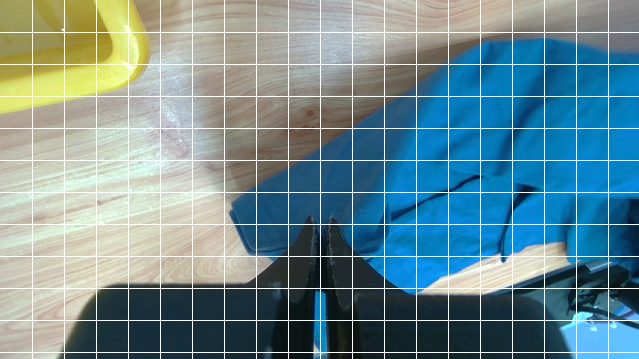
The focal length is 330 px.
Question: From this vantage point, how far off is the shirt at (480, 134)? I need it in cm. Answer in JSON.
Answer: {"value_cm": 26.5}

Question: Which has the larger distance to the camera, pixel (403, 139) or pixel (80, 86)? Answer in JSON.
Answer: {"value": "pixel (403, 139)"}

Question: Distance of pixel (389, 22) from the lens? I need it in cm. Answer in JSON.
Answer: {"value_cm": 21.0}

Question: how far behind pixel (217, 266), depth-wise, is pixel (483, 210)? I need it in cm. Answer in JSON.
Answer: {"value_cm": 4.4}

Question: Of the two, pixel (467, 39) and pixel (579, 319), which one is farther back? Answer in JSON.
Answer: {"value": "pixel (579, 319)"}

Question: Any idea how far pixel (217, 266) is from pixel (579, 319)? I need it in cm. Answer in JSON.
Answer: {"value_cm": 56.3}

